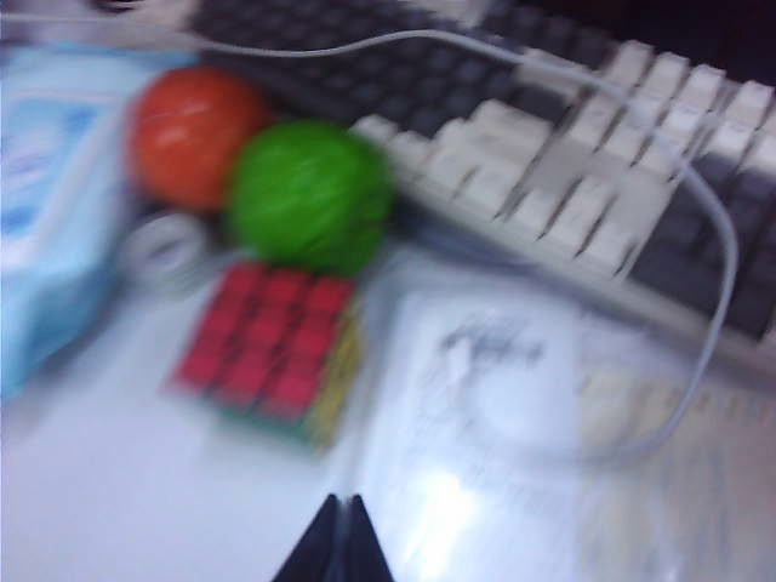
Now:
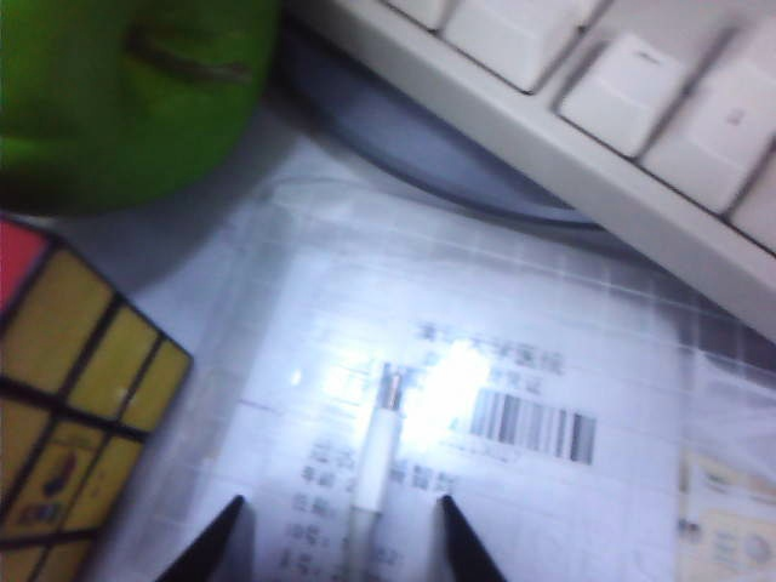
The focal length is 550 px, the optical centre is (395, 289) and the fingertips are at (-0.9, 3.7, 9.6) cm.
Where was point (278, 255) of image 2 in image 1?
[395, 303]
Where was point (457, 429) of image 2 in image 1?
[488, 352]
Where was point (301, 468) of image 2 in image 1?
[422, 374]
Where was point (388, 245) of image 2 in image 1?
[446, 293]
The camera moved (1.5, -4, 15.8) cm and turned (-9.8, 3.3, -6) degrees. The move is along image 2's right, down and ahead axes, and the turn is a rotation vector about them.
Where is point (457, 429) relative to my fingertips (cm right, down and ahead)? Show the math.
Same point in image 1: (488, 352)
Lens distortion: small
With the camera's turn undone = (488, 352) rotated by (9.8, -3.3, 6) degrees = (453, 265)
Parallax in y = 265 − 429 = -164 px
Pixels from centre = 265 − 289 = -24 px
Depth = (focal length × move down − pixels from centre × move ahead) ÷ parallax = (550 × (-4) − (-24) × 15.8) ÷ (-164) = (-2200 − (-379.2)) ÷ (-164) = -1820.8 ÷ (-164) = 11.1 cm
Right of the camera = (x − centre x) × depth ÷ focal length = (457 − 395) × 11.1 ÷ 550 = 1.3 cm
Down from the camera = (y − centre y) × depth ÷ focal length = (429 − 289) × 11.1 ÷ 550 = 2.8 cm
From the fingertips = (right, down, depth) − fingertips = (1.3, 2.8, 11.1) − (-0.9, 3.7, 9.6) = (2.2, -0.9, 1.5) cm
Between the fingers? no
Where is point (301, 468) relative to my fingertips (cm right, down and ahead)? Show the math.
Same point in image 1: (422, 374)
Lens distortion: small
With the camera's turn undone = (422, 374) rotated by (9.8, -3.3, 6) degrees = (386, 280)
Parallax in y = 280 − 468 = -188 px
Pixels from centre = 280 − 289 = -9 px
Depth = (focal length × move down − pixels from centre × move ahead) ÷ parallax = (550 × (-4) − (-9) × 15.8) ÷ (-188) = (-2200 − (-142.2)) ÷ (-188) = -2057.8 ÷ (-188) = 10.9 cm
Right of the camera = (x − centre x) × depth ÷ focal length = (301 − 395) × 10.9 ÷ 550 = -1.9 cm
Down from the camera = (y − centre y) × depth ÷ focal length = (468 − 289) × 10.9 ÷ 550 = 3.5 cm
From the fingertips = (right, down, depth) − fingertips = (-1.9, 3.5, 10.9) − (-0.9, 3.7, 9.6) = (-1.0, -0.2, 1.3) cm
Between the fingers? maybe
